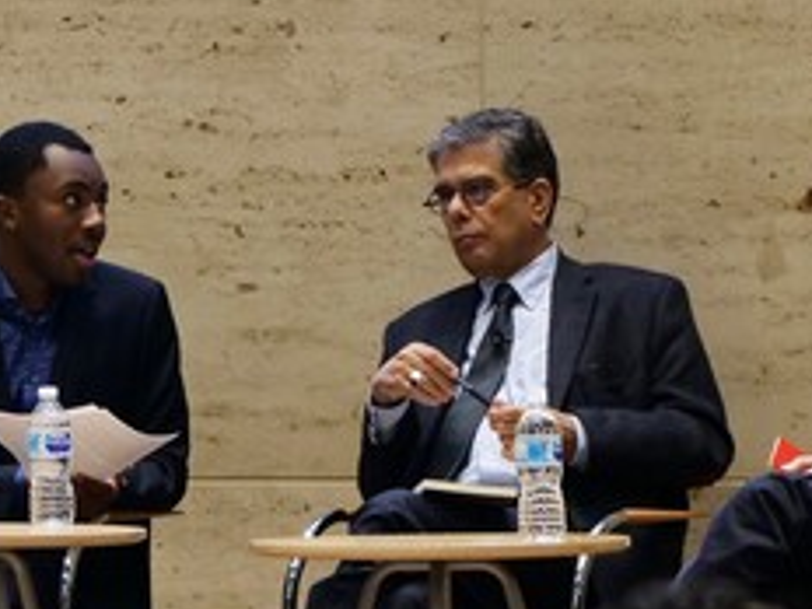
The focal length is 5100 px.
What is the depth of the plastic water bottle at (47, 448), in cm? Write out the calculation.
Edge pixels: (47, 384), (53, 528)
True span ≈ 25.0 cm
Apparent span = √((53 − 47)² + (528 − 384)²) = 144 px
Distance from the camera = focal length × true span / apparent span = 5100 × 25.0 / 144 = 885.4 cm
